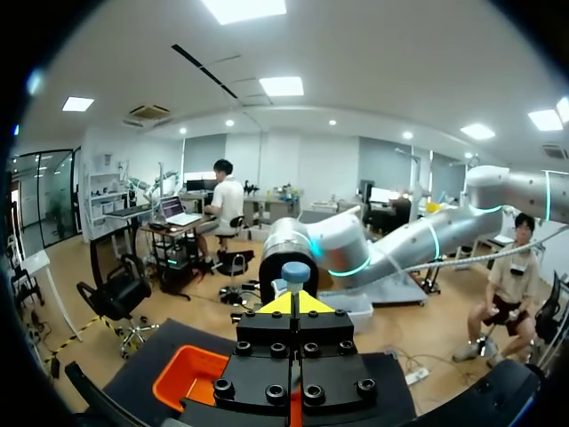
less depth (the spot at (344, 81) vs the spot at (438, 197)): the spot at (344, 81)
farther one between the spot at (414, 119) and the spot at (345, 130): the spot at (345, 130)
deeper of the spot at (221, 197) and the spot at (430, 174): the spot at (430, 174)
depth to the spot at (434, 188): 15 ft
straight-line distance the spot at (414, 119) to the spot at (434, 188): 9 ft
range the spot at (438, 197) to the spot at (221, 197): 19 ft
